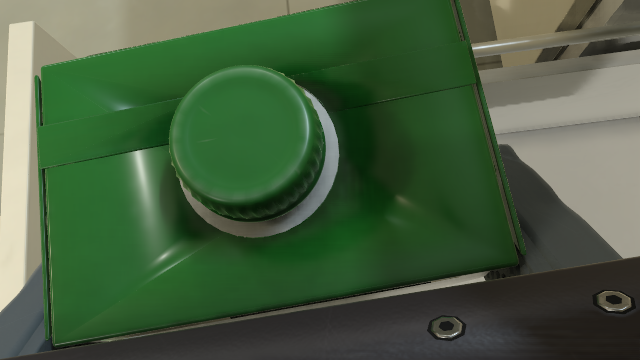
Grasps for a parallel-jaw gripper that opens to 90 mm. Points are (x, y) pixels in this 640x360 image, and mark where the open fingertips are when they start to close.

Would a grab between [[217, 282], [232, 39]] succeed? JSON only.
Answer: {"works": true}

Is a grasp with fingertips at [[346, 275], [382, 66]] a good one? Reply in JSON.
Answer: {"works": false, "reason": "slips"}

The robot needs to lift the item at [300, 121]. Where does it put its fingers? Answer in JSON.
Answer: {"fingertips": [[149, 233], [361, 75]]}

